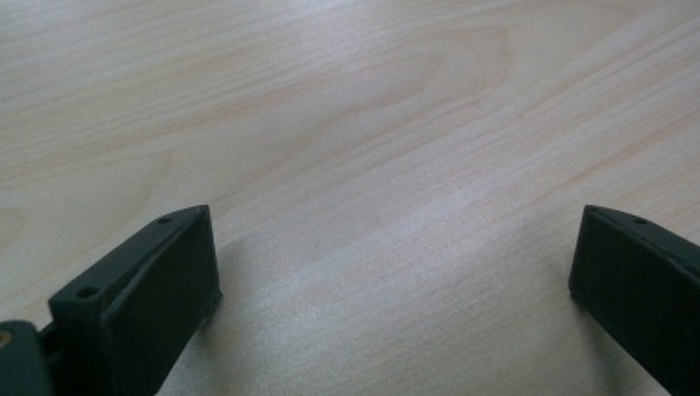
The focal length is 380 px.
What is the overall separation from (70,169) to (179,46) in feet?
0.188

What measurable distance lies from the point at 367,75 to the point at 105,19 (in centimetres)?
10.5

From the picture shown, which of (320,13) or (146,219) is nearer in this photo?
(146,219)

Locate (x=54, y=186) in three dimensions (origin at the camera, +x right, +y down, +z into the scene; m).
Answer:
(-0.088, -0.003, 0.111)

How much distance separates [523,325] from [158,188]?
4.21 inches

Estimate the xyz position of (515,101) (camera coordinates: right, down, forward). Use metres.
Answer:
(0.055, -0.032, 0.125)

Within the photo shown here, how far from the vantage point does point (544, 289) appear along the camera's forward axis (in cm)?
9.7

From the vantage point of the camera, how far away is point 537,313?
0.309ft

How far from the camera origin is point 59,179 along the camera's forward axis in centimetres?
11.2

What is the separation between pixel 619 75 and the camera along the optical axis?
12.9cm

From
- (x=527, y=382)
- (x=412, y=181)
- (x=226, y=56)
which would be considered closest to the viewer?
(x=527, y=382)

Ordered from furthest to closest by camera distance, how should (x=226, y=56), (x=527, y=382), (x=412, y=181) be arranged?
(x=226, y=56) > (x=412, y=181) > (x=527, y=382)

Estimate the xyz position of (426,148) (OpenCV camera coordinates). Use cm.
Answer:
(2.4, -1.5, 11.7)

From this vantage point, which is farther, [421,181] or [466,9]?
[466,9]

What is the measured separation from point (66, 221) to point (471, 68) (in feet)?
0.444

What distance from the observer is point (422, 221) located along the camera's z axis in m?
0.106

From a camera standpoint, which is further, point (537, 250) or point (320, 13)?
point (320, 13)

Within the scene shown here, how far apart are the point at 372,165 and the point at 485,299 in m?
0.049

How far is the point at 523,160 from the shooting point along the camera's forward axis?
115mm

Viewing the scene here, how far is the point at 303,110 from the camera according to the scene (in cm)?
12.3

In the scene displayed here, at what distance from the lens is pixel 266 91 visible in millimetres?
127

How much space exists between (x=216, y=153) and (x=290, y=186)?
0.027m

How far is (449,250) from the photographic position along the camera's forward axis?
0.102 meters
